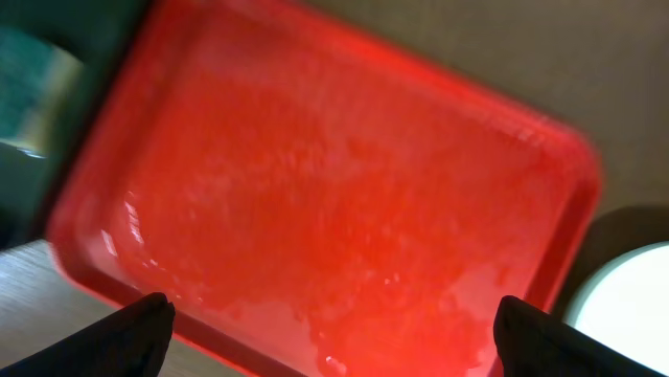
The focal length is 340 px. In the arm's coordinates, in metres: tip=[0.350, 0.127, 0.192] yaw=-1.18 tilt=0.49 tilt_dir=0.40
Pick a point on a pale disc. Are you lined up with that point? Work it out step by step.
Pale disc: at (633, 304)
Spot straight below the gripper: (334, 241)
Offset right in the image ≈ 0.252 m
Offset up in the image ≈ -0.050 m
Image right, in the arm's axes = (cos(yaw), sin(yaw)) = (cos(-1.18), sin(-1.18)) = (0.381, -0.925)
Image up, in the arm's axes = (-sin(yaw), cos(yaw)) = (0.925, 0.381)
Move = offset right * image right + offset up * image up = 0.252 * (0.381, -0.925) + (-0.050) * (0.925, 0.381) = (0.050, -0.252) m
Target = tip + move = (0.350, 0.127) + (0.050, -0.252) = (0.400, -0.125) m
Length of the move = sqrt(0.050^2 + (-0.252)^2) = 0.257 m
Lined up (within 0.02 m)? 0.257 >= 0.02, so no
